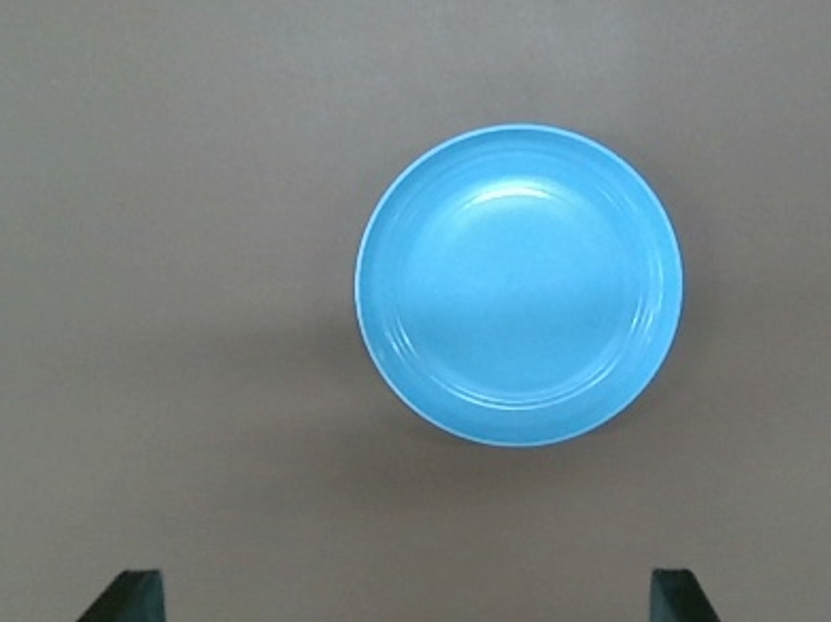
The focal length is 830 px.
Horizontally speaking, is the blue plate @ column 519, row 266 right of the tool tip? Yep.
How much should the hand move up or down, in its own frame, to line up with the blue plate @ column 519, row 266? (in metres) The gripper should go 0.038 metres up.
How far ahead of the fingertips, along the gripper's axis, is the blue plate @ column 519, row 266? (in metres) 0.354 metres or so.
